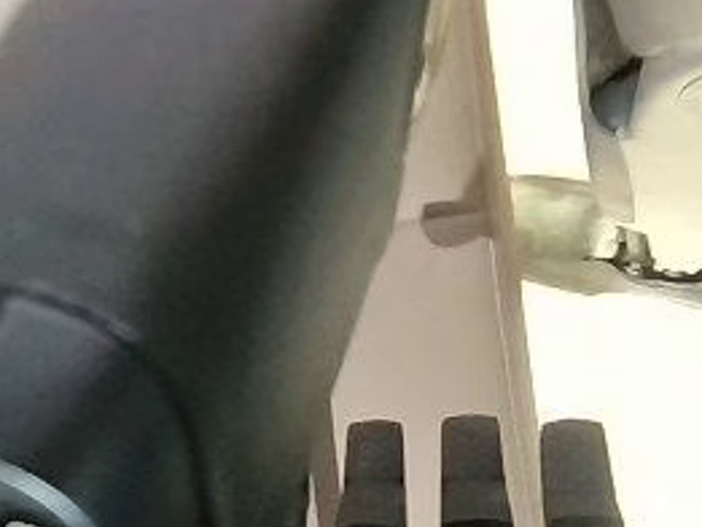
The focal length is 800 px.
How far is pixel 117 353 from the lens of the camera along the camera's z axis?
0.05m

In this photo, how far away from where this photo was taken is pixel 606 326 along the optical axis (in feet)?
1.78

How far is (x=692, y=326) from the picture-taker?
528 mm

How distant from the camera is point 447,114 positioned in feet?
1.24

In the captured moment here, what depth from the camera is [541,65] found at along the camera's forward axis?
56.1 cm

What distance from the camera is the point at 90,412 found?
0.05 metres

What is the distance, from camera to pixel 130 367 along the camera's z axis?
52 millimetres

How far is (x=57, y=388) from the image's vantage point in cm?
5.1

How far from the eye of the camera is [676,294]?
520 millimetres
